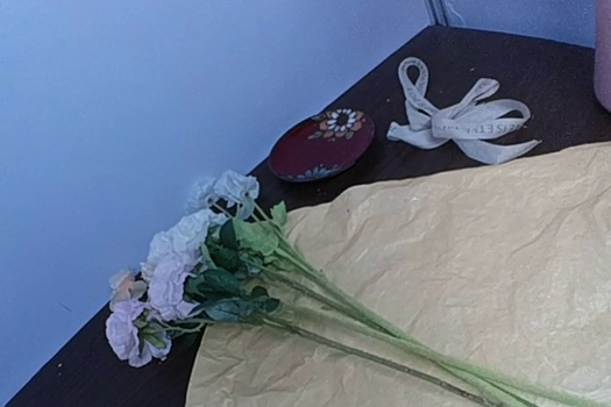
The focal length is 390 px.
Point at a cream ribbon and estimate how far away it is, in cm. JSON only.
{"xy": [467, 122], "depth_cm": 38.8}
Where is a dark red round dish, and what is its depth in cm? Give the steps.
Location: (327, 141)
Edges: (271, 171), (371, 121)
Apparent size = √((371 - 271)² + (171 - 121)²) = 112 px
True size ≈ 15.5 cm
Distance from the camera = focal length · true size / apparent size = 390 · 15.5 / 112 = 54.0 cm
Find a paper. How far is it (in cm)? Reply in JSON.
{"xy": [483, 259], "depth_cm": 30.7}
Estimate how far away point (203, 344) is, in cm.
40.6
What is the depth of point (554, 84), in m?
0.381
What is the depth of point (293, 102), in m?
0.588
